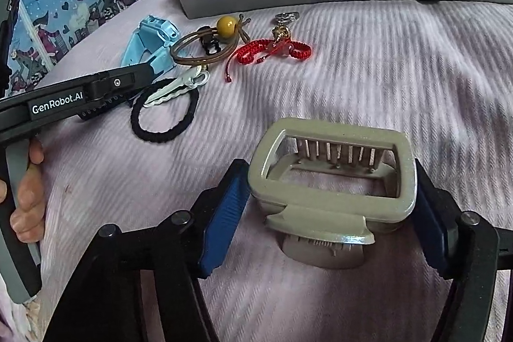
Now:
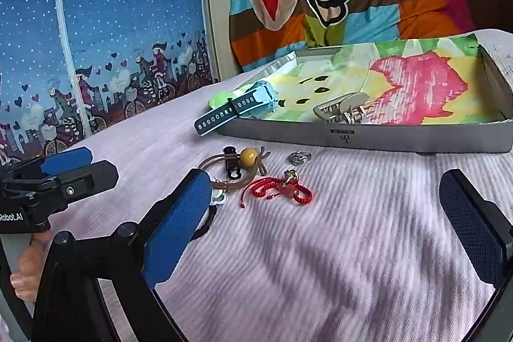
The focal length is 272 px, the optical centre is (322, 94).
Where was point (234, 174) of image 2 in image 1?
[212, 50]
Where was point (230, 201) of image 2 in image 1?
[213, 78]
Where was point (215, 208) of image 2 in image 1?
[196, 91]
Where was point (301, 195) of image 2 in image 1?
[298, 49]
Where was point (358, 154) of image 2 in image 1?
[354, 5]
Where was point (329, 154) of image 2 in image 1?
[320, 9]
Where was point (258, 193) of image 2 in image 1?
[245, 59]
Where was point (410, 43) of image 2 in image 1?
out of view
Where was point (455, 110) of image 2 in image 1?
out of view
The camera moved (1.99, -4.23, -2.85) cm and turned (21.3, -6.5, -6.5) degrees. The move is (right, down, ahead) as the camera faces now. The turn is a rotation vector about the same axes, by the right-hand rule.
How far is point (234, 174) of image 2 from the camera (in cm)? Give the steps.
In image 1: (212, 50)
Lens distortion: too large to triangulate
Depth ≈ 24.2 cm
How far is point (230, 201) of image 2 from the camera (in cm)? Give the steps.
In image 1: (213, 78)
Lens distortion: too large to triangulate
Depth ≈ 20.8 cm
